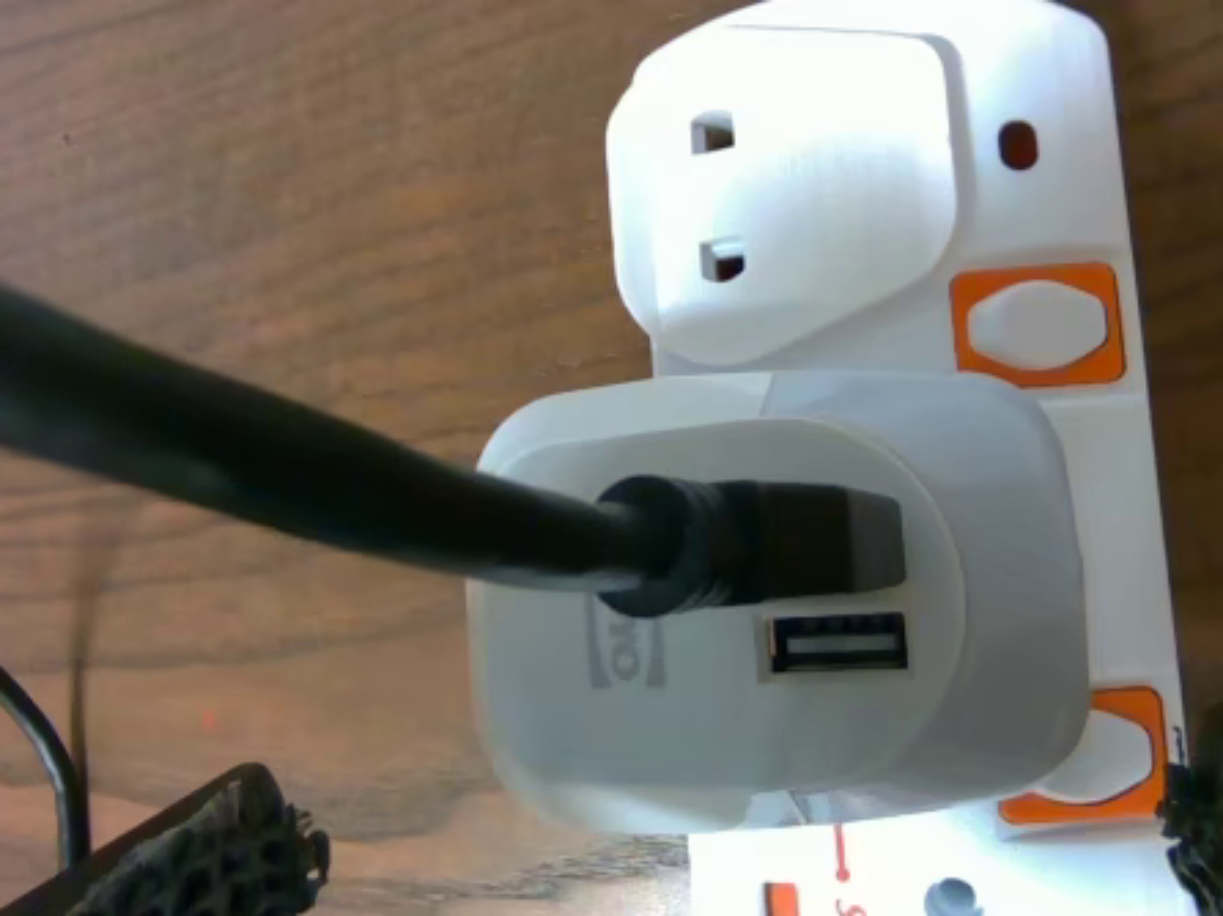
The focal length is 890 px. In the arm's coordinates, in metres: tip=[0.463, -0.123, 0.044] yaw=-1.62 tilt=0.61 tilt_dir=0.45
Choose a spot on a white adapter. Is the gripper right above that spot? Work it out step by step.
White adapter: pixel (862, 703)
Spot straight below the gripper: (703, 816)
Gap right in the image ≈ 0.017 m
Gap up in the image ≈ 0.014 m
Image right, in the arm's axes = (cos(yaw), sin(yaw)) = (cos(-1.62), sin(-1.62)) = (-0.049, -0.999)
Image up, in the arm's axes = (-sin(yaw), cos(yaw)) = (0.999, -0.049)
Move = gap right × image right + gap up × image up = 0.017 × (-0.049, -0.999) + 0.014 × (0.999, -0.049) = (0.013, -0.018) m
Target = tip + move = (0.463, -0.123) + (0.013, -0.018) = (0.476, -0.141) m
Length of the move = √(0.013² + (-0.018)²) = 0.022 m
Lined up (within 0.02 m)? 0.022 ≥ 0.02, so no
